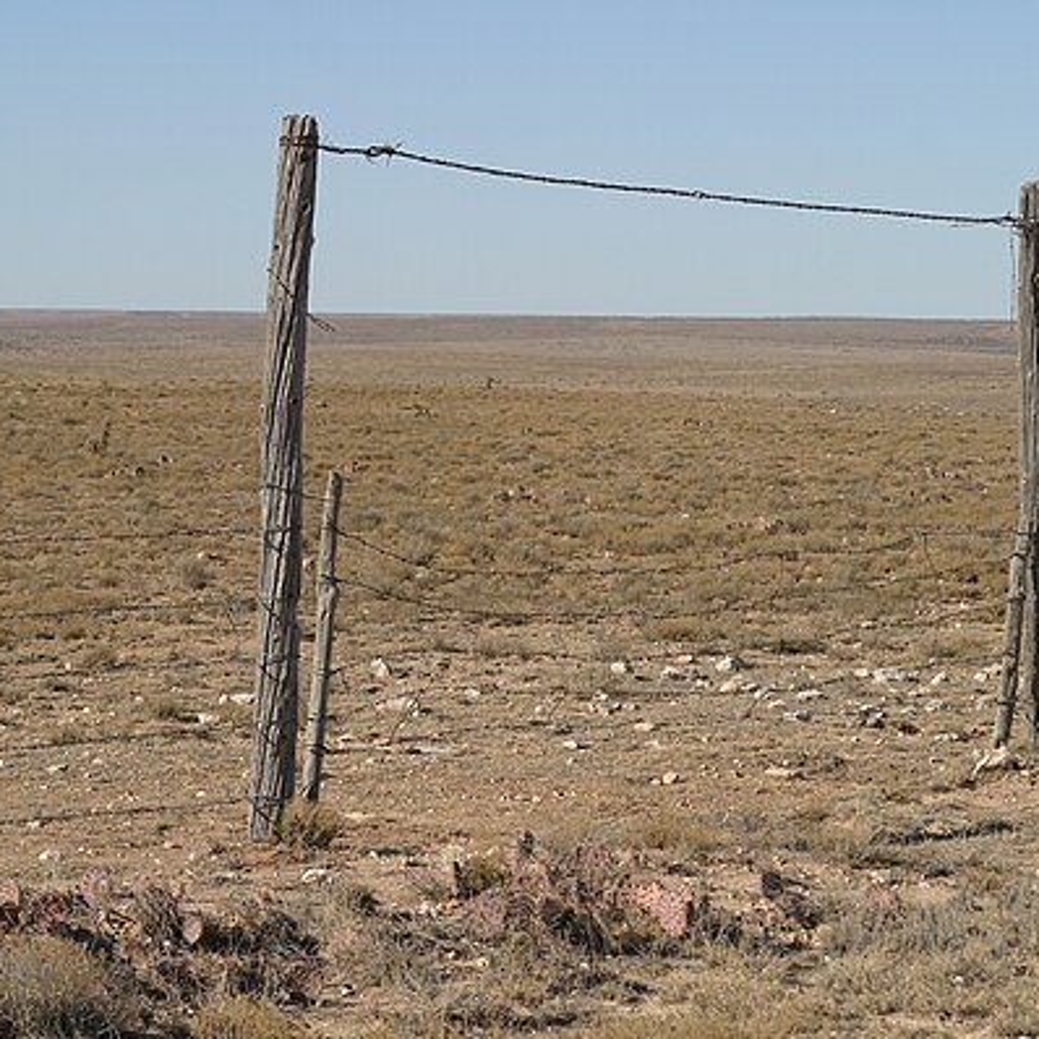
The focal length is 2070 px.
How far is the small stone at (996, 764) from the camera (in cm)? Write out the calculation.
Endpoints: (971, 770), (1020, 762)
Actual span ~ 27.5 cm
Span in the image = sqrt((1020 - 971)**2 + (770 - 762)**2) = 50 px
Depth = focal length * actual span / span in the image = 2070 * 27.5 / 50 = 1138.5 cm
